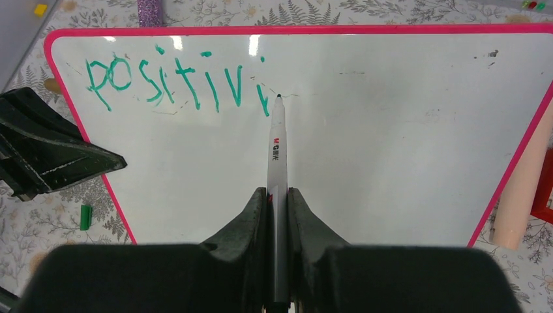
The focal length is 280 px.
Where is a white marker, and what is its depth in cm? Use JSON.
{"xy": [277, 173], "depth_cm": 14.2}
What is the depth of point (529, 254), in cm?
35.9
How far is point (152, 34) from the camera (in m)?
0.232
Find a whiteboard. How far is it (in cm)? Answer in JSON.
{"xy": [415, 99], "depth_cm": 23.6}
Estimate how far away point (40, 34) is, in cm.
59.6
